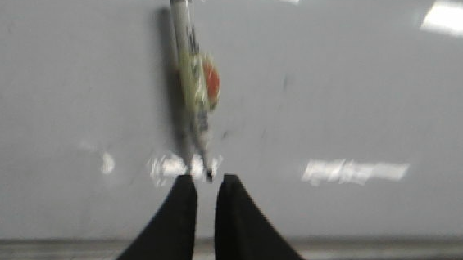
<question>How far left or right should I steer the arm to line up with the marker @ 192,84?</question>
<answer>Left: 9 mm</answer>
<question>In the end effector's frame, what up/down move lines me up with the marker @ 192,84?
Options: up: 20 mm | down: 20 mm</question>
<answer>down: 20 mm</answer>
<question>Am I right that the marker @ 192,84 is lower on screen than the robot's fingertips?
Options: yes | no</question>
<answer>no</answer>
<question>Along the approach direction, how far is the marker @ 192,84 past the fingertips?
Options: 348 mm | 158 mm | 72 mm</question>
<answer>158 mm</answer>
